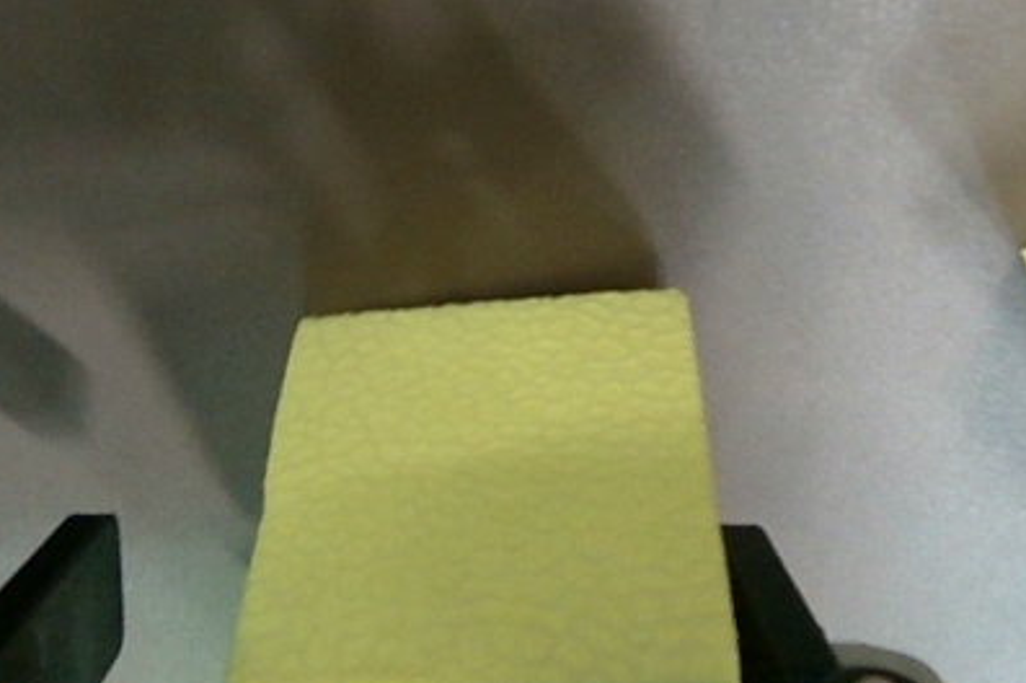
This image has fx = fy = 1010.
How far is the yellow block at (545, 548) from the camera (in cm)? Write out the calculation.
Actual size ≈ 5.4 cm
Edge pixels: (257, 548), (719, 548)
Size in the image = 719 - 257 = 462 px
Distance = focal length * actual size / size in the image = 1010 * 5.4 / 462 = 11.8 cm
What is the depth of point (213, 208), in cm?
14.0
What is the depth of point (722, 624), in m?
0.106
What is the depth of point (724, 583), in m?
0.109
